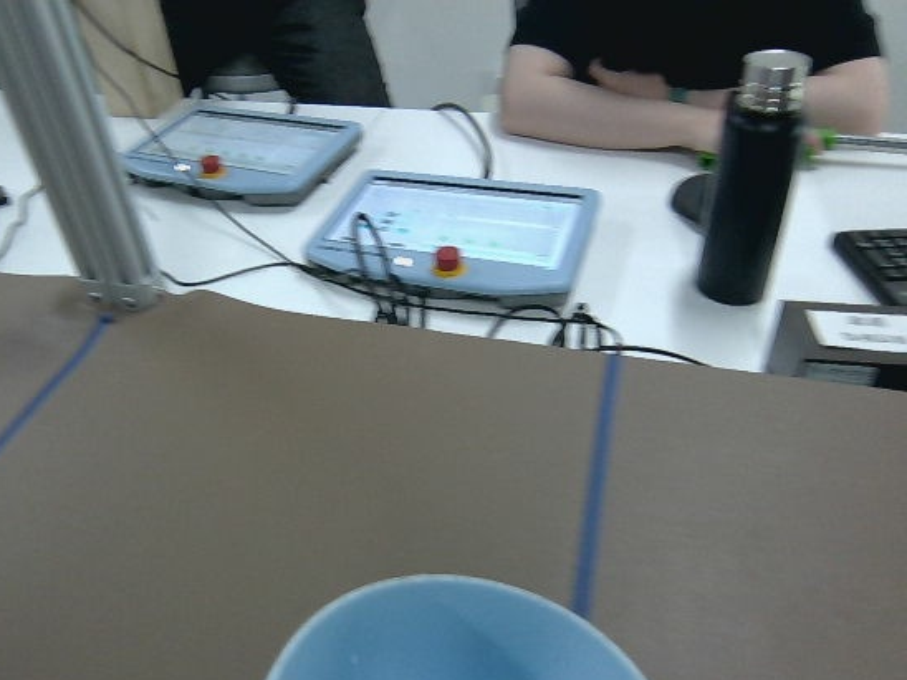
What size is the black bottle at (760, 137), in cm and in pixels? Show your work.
Actual size ≈ 22.8 cm
Opposite edges: (724, 301), (781, 49)
Size in pixels = √((781 - 724)² + (301 - 49)²) = 258 px
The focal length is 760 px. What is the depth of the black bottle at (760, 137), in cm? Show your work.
Depth = focal length · actual size / size in pixels = 760 · 22.8 / 258 = 67.2 cm
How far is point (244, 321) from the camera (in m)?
0.625
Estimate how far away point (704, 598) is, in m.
0.402
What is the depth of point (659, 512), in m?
0.445
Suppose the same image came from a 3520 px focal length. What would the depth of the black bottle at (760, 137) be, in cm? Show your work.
Depth = focal length · actual size / size in pixels = 3520 · 22.8 / 258 = 311.1 cm
